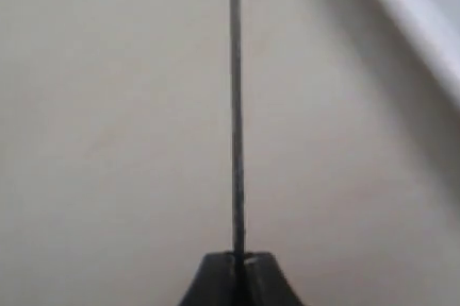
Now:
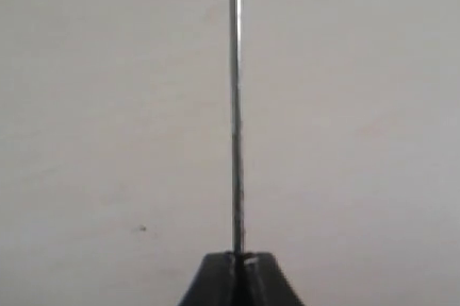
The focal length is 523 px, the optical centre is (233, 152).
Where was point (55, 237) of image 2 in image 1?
out of view
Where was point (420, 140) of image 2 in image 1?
[176, 129]
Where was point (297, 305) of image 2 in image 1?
on the gripper
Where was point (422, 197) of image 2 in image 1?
[188, 186]
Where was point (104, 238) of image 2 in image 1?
out of view
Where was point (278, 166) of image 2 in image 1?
[34, 197]
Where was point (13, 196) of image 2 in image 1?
out of view
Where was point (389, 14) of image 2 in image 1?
[121, 7]
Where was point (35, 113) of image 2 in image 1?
out of view
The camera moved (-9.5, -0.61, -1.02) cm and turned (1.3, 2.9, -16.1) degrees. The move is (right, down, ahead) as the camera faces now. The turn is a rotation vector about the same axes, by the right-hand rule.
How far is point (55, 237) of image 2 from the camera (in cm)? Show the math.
Match in image 1: out of view, so can't triangulate
Depth by eye: about 17.5 cm
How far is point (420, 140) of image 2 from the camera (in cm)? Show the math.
Match in image 1: (176, 129)
Lens distortion: small
Corrected for the turn = (176, 129) rotated by (-1.3, -2.9, 16.1) degrees = (156, 122)
Parallax in x = 156 - 420 = -264 px
Pixels from centre = 156 - 233 = -77 px
Depth = (focal length * move right - pixels from centre * move ahead) / parallax = (523 * (-9.5) - (-77) * (-1.02)) / (-264) = (-4968.5 - 78.54) / (-264) = -5047.04 / (-264) = 19.1 cm
